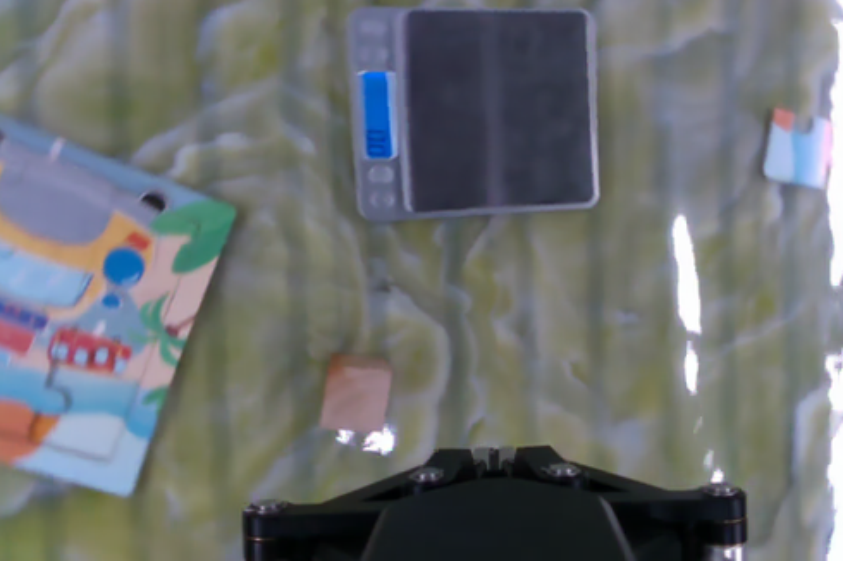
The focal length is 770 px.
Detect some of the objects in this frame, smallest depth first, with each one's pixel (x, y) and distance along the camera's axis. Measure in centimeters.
1. brown wooden block: [356, 388], 38.4 cm
2. digital kitchen scale: [456, 112], 40.1 cm
3. colorful jigsaw puzzle: [793, 155], 45.9 cm

